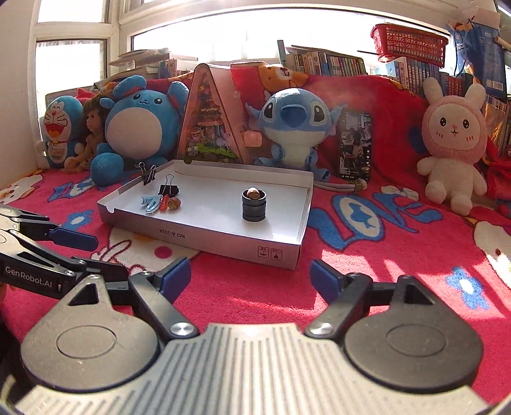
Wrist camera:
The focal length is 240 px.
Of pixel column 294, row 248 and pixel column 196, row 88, pixel column 196, row 88 is higher.
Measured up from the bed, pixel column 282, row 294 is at 0.000 m.
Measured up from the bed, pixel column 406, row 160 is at 0.048 m.
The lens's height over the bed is 0.181 m.
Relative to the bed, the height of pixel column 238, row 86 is 0.178 m.
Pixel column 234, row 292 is 0.000 m above the bed.
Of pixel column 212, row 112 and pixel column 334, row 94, pixel column 212, row 112 is lower.
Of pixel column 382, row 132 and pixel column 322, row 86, pixel column 382, row 132 is lower.
